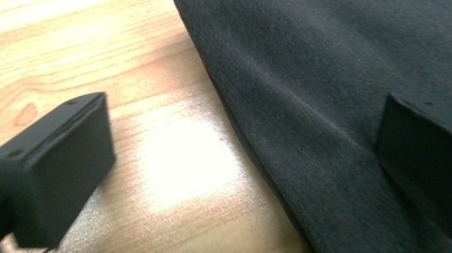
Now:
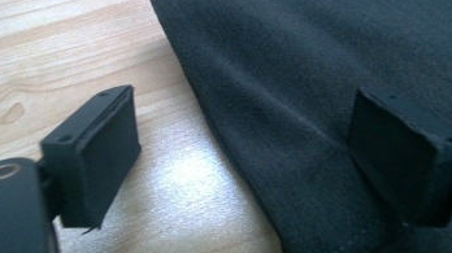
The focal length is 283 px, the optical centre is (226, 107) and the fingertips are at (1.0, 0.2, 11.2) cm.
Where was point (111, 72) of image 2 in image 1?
[126, 69]
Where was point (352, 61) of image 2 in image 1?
[383, 61]
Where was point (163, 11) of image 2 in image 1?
[185, 6]
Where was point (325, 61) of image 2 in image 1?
[354, 62]
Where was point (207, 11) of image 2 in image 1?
[232, 6]
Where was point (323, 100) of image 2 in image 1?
[352, 104]
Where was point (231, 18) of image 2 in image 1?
[258, 15]
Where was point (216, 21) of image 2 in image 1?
[242, 17]
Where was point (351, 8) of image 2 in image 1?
[382, 2]
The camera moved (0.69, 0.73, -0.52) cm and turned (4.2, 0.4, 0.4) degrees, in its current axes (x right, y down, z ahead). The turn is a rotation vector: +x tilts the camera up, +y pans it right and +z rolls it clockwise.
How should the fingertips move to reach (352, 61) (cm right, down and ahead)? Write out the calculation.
Match in image 1: (383, 61)
Lens distortion: small
Corrected for the turn = (383, 61) rotated by (-4.2, -0.4, -0.4) degrees = (379, 81)
Shift in x = 379 - 352 = 27 px
Pixels from centre = 379 - 226 = 153 px
Depth = (focal length · move right - pixels from centre · move ahead) / shift = (283 · 0.69 - 153 · (-0.52)) / 27 = (195.27 - (-79.56)) / 27 = 274.83 / 27 = 10.2 cm
Right of the camera = (x - centre x) · depth / focal length = (352 - 226) · 10.2 / 283 = 4.5 cm
Down from the camera = (y - centre y) · depth / focal length = (61 - 107) · 10.2 / 283 = -1.7 cm
Offset = (right, down, depth) - fingertips = (4.5, -1.7, 10.2) - (1.0, 0.2, 11.2) = (3.5, -1.9, -1.0) cm
Is that point where the fingertips would close? no
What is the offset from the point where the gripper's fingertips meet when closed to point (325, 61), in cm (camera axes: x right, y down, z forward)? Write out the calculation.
Match in image 1: (354, 62)
Lens distortion: small
Corrected for the turn = (354, 62) rotated by (-4.2, -0.4, -0.4) degrees = (350, 82)
Shift in x = 350 - 325 = 25 px
Pixels from centre = 350 - 226 = 124 px
Depth = (focal length · move right - pixels from centre · move ahead) / shift = (283 · 0.69 - 124 · (-0.52)) / 25 = (195.27 - (-64.48)) / 25 = 259.75 / 25 = 10.4 cm
Right of the camera = (x - centre x) · depth / focal length = (325 - 226) · 10.4 / 283 = 3.6 cm
Down from the camera = (y - centre y) · depth / focal length = (61 - 107) · 10.4 / 283 = -1.7 cm
Offset = (right, down, depth) - fingertips = (3.6, -1.7, 10.4) - (1.0, 0.2, 11.2) = (2.6, -1.9, -0.8) cm
Is that point where the fingertips would close? no
